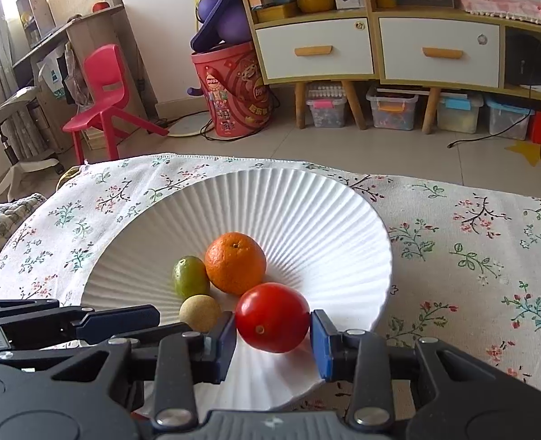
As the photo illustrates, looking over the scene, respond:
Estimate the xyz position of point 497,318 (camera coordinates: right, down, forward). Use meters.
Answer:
(0.151, 0.063, 0.179)

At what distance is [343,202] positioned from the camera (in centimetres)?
23.8

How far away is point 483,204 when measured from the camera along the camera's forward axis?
0.864 ft

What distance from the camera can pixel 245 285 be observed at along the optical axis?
218 millimetres

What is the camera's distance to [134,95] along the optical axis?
1601mm

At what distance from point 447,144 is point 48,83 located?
6.846 feet

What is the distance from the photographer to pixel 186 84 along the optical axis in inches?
60.76

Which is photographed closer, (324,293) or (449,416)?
(449,416)

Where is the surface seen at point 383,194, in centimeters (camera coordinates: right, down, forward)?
(10.5, -2.5, 30.1)

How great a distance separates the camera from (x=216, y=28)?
105.5 centimetres

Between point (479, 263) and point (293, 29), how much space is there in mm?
956

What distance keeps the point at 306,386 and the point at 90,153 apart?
1775 millimetres

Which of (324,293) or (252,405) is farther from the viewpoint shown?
(324,293)

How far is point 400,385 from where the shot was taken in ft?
0.50

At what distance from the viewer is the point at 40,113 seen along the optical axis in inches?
65.43

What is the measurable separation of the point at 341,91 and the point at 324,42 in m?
0.19

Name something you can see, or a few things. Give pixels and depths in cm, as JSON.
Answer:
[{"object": "ribbed white plate", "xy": [320, 224], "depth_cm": 24.2}]

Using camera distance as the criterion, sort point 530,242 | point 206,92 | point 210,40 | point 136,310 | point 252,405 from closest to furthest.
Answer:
1. point 252,405
2. point 136,310
3. point 530,242
4. point 210,40
5. point 206,92
